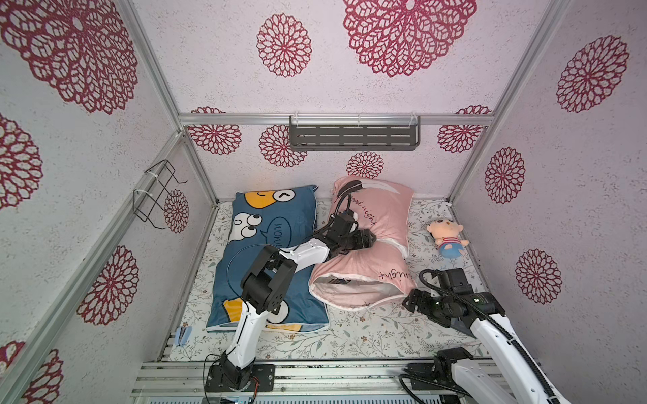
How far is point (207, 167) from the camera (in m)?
1.131
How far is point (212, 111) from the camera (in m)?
0.939
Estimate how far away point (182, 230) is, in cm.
101.5
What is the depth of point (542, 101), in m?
0.774
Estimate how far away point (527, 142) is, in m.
0.827
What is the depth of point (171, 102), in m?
0.881
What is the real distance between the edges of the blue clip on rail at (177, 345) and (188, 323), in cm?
7.0
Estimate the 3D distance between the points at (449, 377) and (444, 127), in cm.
87.3
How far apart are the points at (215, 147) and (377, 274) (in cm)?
83.1
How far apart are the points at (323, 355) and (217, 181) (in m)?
0.883
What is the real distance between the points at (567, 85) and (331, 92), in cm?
68.2
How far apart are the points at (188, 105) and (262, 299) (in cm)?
79.0
